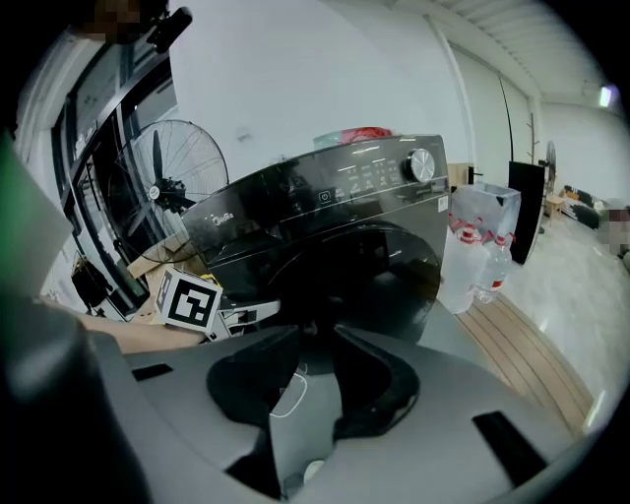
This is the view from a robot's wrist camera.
The depth of the whole machine at <335, 218> is 10.0 in.
The distance from the camera to the point at <192, 217> comes out to 9.4 in.
The camera depth at the point at <217, 209> is 9.2 in.
